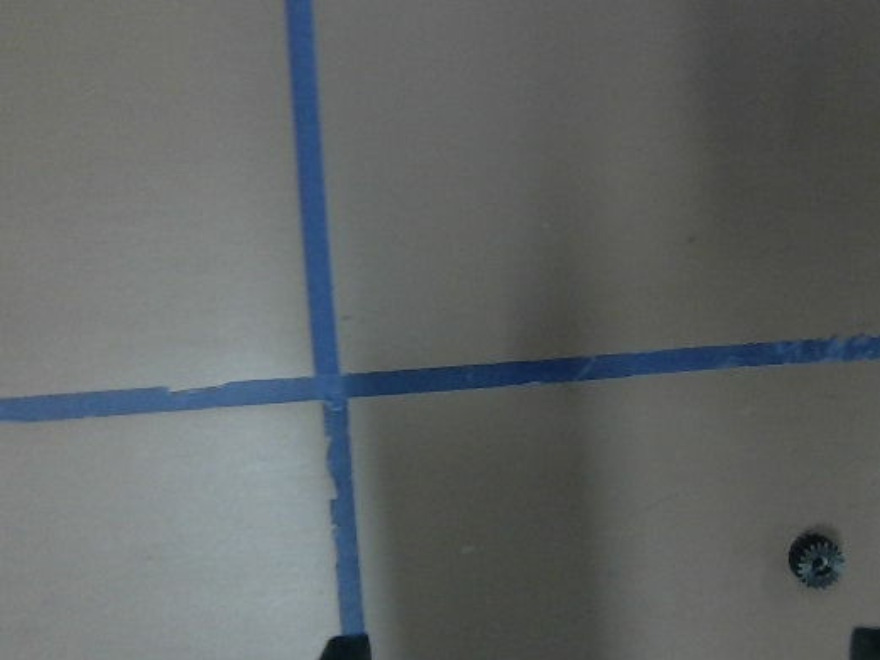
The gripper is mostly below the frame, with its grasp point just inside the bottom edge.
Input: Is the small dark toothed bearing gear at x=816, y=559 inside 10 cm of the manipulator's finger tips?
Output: no
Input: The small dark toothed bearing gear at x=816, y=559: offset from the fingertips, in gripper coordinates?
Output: 10.7 cm right, 4.9 cm down, 18.5 cm forward
